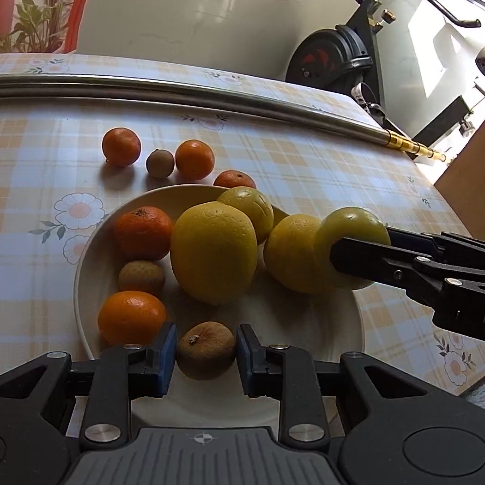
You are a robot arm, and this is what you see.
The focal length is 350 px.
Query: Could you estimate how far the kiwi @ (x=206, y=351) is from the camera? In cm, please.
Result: About 13.1 cm.
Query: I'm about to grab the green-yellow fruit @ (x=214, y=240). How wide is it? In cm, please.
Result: About 5.1 cm, judging by the image.
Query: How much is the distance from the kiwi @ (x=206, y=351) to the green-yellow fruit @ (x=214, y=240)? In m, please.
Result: About 0.075 m, straight-line.
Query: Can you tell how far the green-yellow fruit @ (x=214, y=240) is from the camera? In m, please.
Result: Its depth is about 0.192 m.
